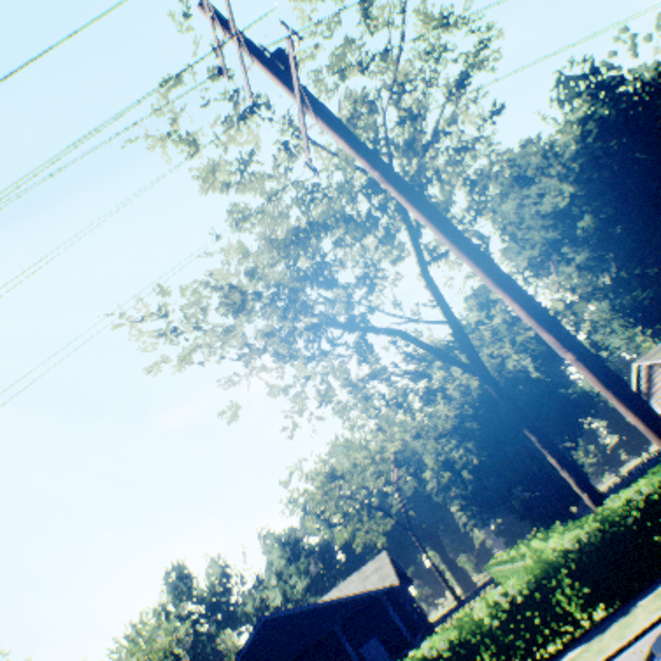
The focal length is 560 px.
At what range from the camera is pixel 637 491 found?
17524 millimetres

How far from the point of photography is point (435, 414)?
59.4 m

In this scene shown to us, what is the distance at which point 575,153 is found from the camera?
60387mm

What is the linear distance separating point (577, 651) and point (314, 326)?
16.1 m

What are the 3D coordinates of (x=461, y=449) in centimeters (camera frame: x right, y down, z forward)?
(1320, 1223, 5809)

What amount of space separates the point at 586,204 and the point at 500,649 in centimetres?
5031

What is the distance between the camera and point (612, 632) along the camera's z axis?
1423 cm

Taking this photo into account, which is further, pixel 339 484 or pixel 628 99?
pixel 339 484

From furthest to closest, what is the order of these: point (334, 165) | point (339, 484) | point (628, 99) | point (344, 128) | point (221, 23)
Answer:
point (339, 484), point (628, 99), point (334, 165), point (221, 23), point (344, 128)

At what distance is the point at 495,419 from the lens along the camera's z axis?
56634 millimetres

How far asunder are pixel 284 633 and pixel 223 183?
20.1 meters

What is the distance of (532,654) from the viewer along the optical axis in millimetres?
16294

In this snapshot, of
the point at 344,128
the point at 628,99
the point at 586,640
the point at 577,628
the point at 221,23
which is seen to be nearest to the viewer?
the point at 344,128

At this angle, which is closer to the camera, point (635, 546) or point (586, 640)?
point (586, 640)

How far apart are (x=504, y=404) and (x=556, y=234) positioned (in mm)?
42838

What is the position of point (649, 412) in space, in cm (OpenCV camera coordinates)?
(290, 76, 537)

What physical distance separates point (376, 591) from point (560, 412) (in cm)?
3953

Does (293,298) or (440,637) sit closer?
(440,637)

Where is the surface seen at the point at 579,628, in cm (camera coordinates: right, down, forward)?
(698, 846, 1620)

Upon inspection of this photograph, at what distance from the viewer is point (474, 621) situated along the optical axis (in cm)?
1684

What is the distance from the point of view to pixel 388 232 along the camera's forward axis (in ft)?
72.7

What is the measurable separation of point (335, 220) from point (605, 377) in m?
18.9

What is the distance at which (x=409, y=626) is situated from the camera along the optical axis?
2897cm
